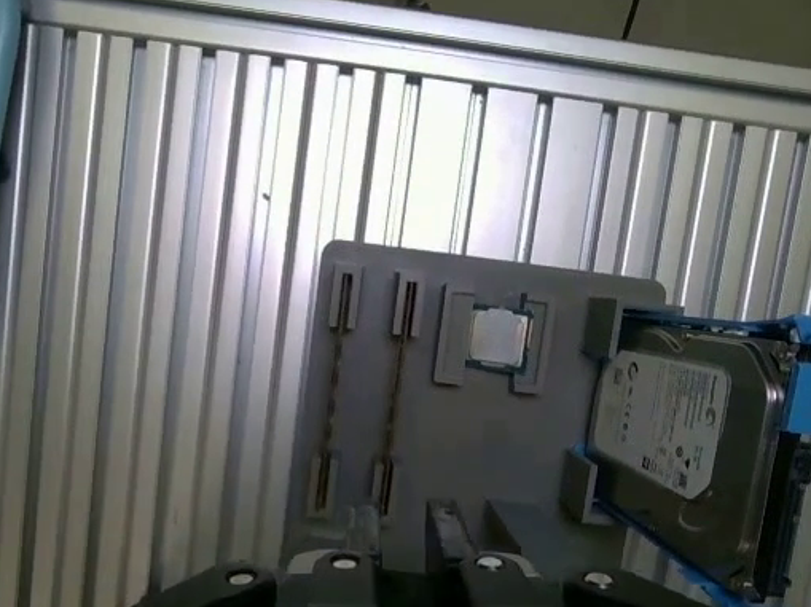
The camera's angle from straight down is 6 degrees.
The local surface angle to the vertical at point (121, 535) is 90 degrees.
